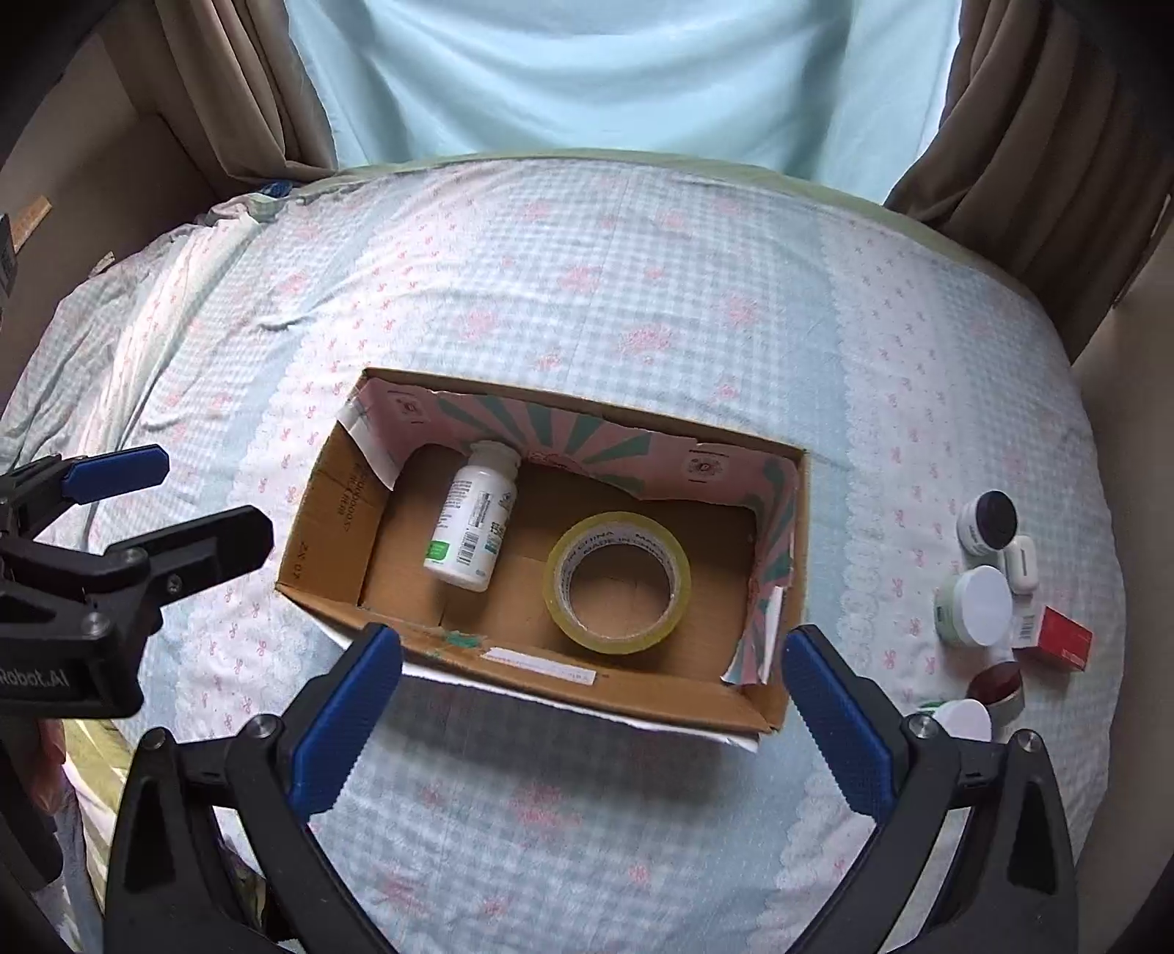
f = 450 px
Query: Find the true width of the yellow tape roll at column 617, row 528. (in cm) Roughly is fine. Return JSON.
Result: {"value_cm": 9}
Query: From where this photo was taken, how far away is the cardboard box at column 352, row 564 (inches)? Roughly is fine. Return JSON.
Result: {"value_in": 12}
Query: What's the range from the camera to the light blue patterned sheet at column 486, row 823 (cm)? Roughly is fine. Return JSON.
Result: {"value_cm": 25}
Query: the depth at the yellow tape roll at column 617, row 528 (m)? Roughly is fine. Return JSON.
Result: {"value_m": 0.28}
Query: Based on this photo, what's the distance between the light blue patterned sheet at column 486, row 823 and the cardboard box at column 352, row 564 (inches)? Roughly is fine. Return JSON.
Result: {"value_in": 8}
